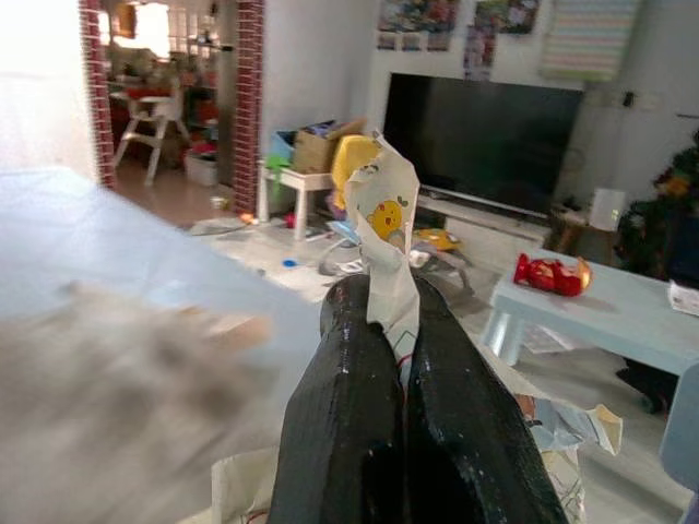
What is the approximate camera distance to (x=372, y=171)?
0.091 metres

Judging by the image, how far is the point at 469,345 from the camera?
0.224 ft

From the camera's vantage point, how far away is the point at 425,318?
72mm

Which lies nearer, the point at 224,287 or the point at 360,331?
the point at 360,331

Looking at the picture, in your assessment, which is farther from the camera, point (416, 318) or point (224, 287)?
point (224, 287)

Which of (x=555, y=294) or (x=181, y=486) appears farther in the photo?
(x=555, y=294)

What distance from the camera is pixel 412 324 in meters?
0.071

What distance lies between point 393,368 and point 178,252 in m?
0.511

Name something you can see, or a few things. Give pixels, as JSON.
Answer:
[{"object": "white paper wrapper", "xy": [384, 224]}, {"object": "TV", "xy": [481, 137]}]

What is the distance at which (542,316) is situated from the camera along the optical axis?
1059 mm

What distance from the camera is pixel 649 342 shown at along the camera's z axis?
0.957m

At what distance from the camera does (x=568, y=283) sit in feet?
3.616

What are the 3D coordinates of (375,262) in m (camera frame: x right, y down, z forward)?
(0.004, 0.000, 0.078)

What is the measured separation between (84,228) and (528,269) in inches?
38.75

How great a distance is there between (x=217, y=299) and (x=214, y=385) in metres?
0.167

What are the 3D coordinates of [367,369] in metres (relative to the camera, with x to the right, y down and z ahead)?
(0.002, 0.015, 0.063)

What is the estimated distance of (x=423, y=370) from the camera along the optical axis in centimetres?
6.3

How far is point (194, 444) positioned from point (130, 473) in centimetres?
3.2
